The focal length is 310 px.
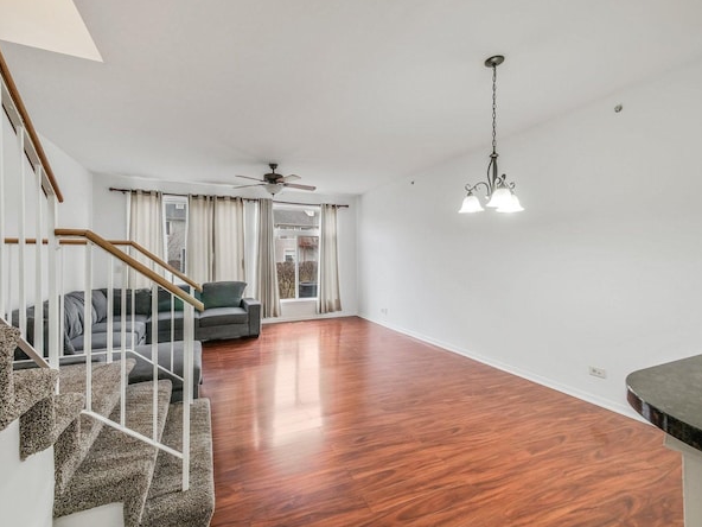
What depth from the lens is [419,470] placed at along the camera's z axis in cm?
204

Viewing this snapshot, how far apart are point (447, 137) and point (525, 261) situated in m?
1.65

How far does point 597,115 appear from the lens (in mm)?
2914

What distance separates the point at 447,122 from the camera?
325cm

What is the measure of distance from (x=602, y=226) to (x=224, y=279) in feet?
18.1

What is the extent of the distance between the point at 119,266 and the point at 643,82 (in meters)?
6.68

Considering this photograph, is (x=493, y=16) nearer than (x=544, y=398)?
Yes

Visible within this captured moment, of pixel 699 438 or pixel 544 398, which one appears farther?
pixel 544 398

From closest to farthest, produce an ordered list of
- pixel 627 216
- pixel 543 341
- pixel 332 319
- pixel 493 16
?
pixel 493 16 < pixel 627 216 < pixel 543 341 < pixel 332 319

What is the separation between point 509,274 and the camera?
12.3 feet

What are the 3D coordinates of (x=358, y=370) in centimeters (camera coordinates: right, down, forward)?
(8, 129, 379)

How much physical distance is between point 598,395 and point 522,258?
145 centimetres

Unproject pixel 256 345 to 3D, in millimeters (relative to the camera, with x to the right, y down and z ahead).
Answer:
(-1474, 1276, 4821)

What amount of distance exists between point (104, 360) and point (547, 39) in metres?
4.10

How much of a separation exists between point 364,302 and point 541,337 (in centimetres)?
391

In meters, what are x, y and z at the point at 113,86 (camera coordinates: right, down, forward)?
(-1.89, -1.41, 2.41)

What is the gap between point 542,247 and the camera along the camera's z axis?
338cm

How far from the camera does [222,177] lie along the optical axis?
5247 mm

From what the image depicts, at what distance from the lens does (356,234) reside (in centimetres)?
716

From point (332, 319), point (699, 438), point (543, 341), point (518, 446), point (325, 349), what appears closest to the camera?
point (699, 438)

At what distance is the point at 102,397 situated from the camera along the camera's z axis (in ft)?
5.29

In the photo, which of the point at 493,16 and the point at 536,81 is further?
the point at 536,81

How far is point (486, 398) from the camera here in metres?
3.08
